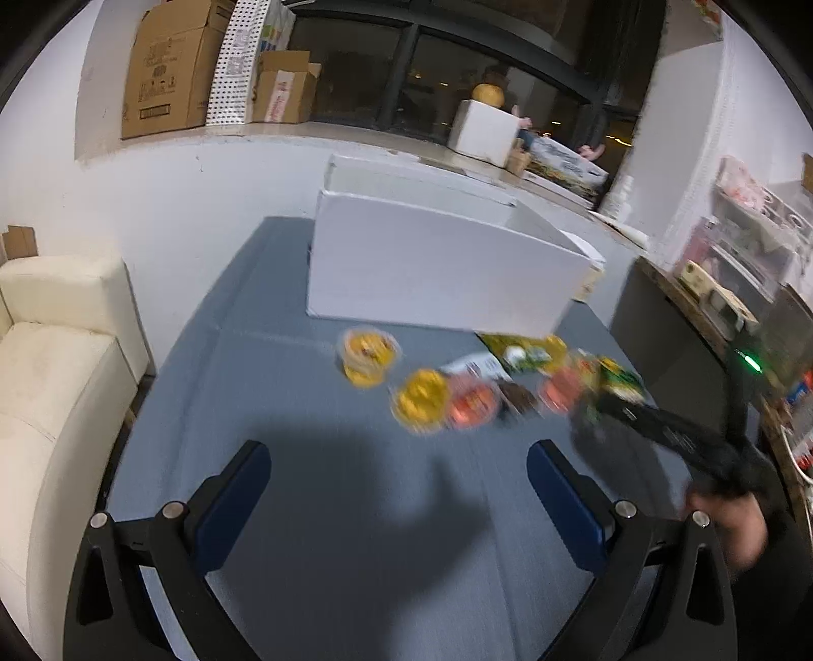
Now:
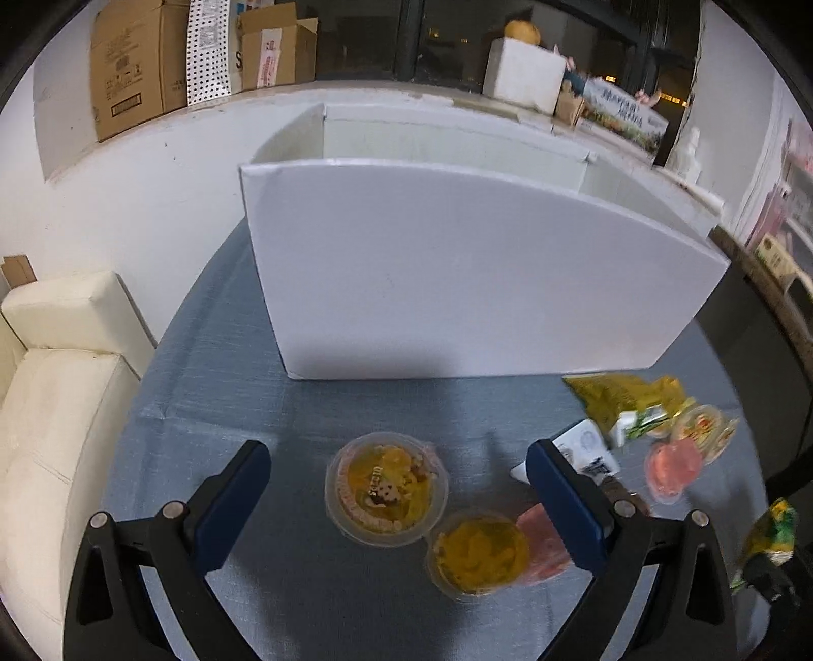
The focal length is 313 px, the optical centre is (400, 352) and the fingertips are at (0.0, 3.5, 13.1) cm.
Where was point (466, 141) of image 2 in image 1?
[424, 189]
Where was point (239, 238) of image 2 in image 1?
[264, 234]
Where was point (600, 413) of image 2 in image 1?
[497, 349]
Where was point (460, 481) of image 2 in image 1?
[411, 359]
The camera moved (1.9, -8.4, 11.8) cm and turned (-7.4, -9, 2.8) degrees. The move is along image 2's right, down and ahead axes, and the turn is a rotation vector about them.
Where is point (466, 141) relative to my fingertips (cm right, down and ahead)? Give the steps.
In image 1: (424, 189)
Lens distortion: too large to triangulate
Depth by eye ≈ 24.2 cm
Right of the camera ≈ 6.2 cm
Down from the camera ≈ -19.9 cm
From the fingertips = (right, down, depth) − fingertips = (6.2, -19.9, 24.2) − (0.0, 3.5, 13.1) = (6.2, -23.4, 11.1) cm
Is that point where the fingertips would close? no
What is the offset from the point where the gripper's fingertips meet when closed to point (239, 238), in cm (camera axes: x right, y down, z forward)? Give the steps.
In image 1: (264, 234)
Lens distortion: noticeable, but triangulation still works here
With the camera's turn undone = (264, 234) rotated by (7.4, 9, -2.8) degrees = (307, 199)
Shift in x = 307 − 239 = 68 px
Pixels from centre = 307 − 400 = -93 px
Depth = (focal length × move right − pixels from centre × move ahead) / shift = (313 × 1.9 − (-93) × 11.8) / 68 = (594.7 − (-1097.4)) / 68 = 1692.1 / 68 = 24.9 cm
Right of the camera ≈ -15.0 cm
Down from the camera ≈ -10.6 cm
From the fingertips = (right, down, depth) − fingertips = (-15.0, -10.6, 24.9) − (0.0, 3.5, 13.1) = (-15.0, -14.1, 11.8) cm
Is that point where the fingertips would close? no
